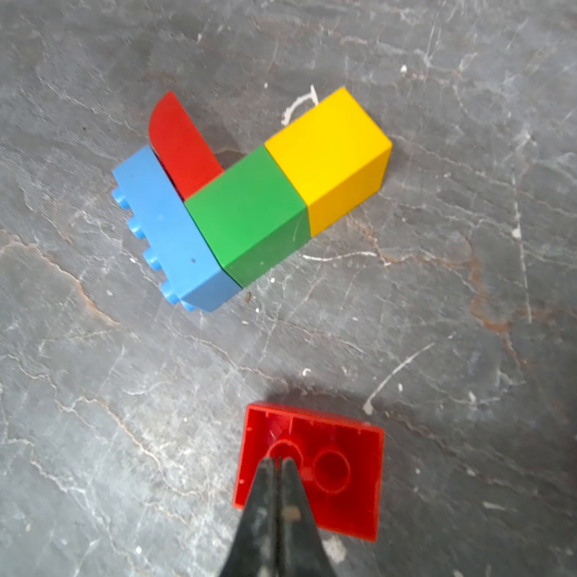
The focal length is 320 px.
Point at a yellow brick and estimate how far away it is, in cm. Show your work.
Position in the image: (332, 151)
Edge pixels: (293, 186), (377, 126)
Span in the image = √((377 - 293)² + (186 - 126)²) = 103 px
Actual span ≈ 3.8 cm
Distance = focal length × actual span / span in the image = 320 × 3.8 / 103 = 11.8 cm
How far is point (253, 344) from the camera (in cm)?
14.3
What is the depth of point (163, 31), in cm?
19.0
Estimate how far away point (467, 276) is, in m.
0.136
